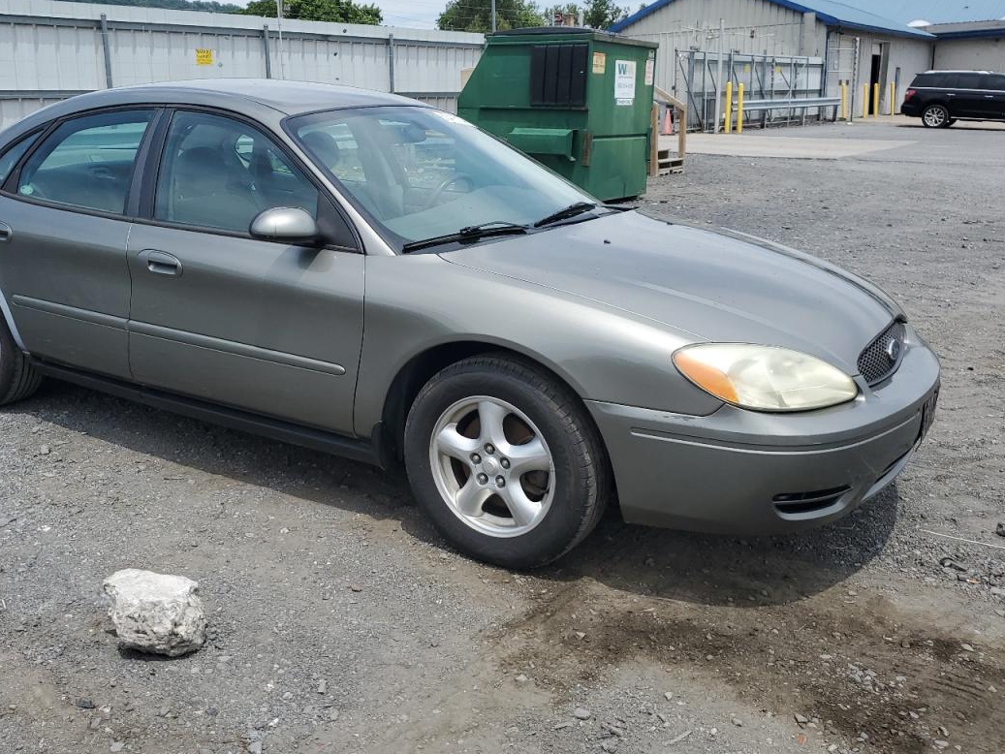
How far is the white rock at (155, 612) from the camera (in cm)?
298.0
